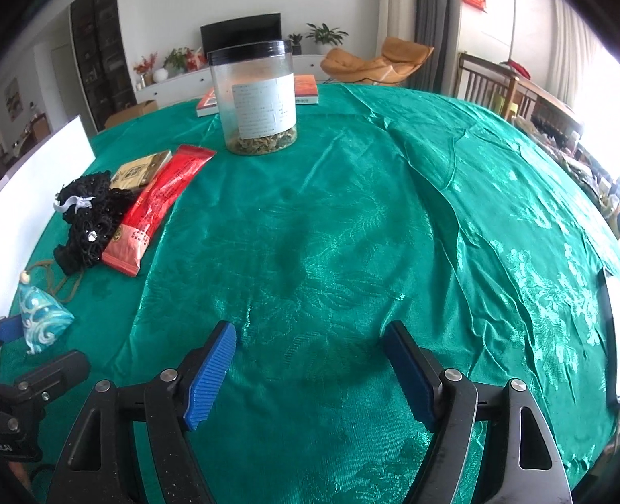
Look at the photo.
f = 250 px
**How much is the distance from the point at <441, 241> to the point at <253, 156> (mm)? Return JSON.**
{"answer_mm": 190}

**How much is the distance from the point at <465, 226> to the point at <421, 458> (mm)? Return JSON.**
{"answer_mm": 162}

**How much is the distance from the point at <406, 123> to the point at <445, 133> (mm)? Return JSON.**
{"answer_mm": 59}

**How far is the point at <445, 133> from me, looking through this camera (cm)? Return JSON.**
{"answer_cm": 28.8}

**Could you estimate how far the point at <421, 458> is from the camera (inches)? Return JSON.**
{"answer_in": 2.9}

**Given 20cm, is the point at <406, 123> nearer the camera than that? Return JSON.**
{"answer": false}

